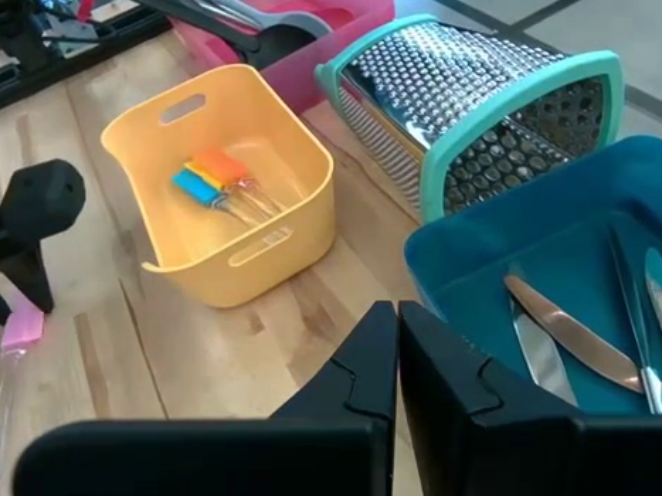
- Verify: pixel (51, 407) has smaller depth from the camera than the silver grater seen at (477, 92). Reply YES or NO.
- NO
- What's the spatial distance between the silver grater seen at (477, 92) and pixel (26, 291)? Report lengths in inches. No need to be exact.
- 15 in
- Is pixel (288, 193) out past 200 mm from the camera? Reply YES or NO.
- YES
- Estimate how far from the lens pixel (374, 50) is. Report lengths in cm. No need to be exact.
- 37 cm
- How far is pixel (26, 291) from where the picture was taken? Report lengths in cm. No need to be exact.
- 38 cm
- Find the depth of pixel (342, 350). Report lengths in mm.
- 79 mm
